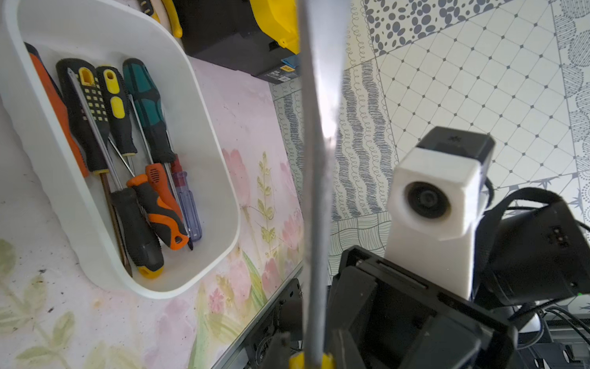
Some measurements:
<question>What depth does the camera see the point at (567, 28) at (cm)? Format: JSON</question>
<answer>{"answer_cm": 50.1}</answer>
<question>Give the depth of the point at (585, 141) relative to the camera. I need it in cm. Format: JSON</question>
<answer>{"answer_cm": 50.8}</answer>
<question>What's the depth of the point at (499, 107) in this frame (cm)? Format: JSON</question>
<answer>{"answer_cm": 56.0}</answer>
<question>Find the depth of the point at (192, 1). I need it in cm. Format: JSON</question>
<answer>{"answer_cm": 39.1}</answer>
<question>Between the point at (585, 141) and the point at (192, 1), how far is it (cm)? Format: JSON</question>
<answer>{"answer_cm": 75.9}</answer>
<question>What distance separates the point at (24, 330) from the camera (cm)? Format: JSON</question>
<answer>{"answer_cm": 19.7}</answer>
